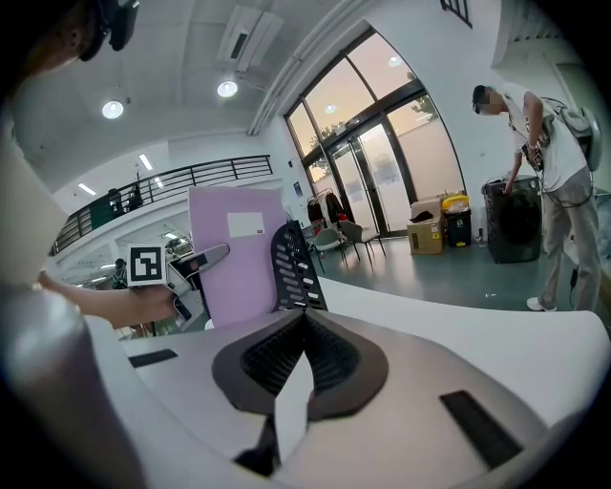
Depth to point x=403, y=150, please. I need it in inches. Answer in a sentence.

The camera sees point x=403, y=150 at a depth of 84.0 in.

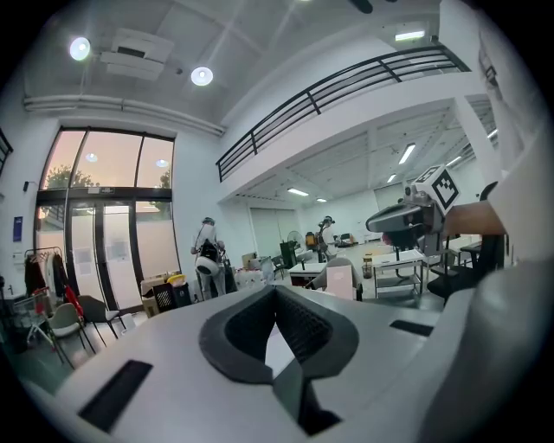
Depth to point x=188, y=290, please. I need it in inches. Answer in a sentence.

The camera sees point x=188, y=290 at a depth of 87.9 in.

